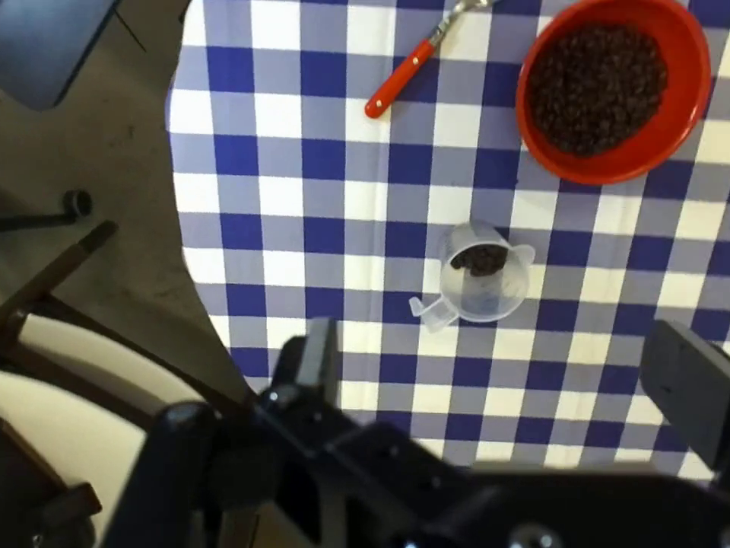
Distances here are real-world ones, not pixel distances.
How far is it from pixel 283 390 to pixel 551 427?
2.132ft

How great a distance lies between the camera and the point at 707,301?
24.08 inches

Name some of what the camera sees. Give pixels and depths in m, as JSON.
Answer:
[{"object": "spoon", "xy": [414, 62], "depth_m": 0.512}, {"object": "handle", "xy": [439, 313], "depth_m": 0.630}]

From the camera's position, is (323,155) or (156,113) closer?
(323,155)

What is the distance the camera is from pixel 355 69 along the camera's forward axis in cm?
52.7

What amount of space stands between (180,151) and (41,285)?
2.375 feet

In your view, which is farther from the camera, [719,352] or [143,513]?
[719,352]

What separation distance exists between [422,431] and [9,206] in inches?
47.55

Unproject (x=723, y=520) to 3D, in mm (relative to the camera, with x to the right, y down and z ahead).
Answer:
(49, 34, 75)

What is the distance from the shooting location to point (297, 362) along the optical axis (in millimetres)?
134

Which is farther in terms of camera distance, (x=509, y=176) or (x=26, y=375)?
(x=26, y=375)

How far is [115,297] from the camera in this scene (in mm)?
1470

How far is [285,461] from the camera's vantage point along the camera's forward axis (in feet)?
0.366

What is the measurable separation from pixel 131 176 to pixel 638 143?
3.810 ft

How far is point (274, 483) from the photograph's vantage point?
115 millimetres

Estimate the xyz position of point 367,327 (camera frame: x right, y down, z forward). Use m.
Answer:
(0.003, 0.061, 0.639)

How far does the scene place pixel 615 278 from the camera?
1.982 ft

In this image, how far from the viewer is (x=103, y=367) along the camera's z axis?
1045 mm
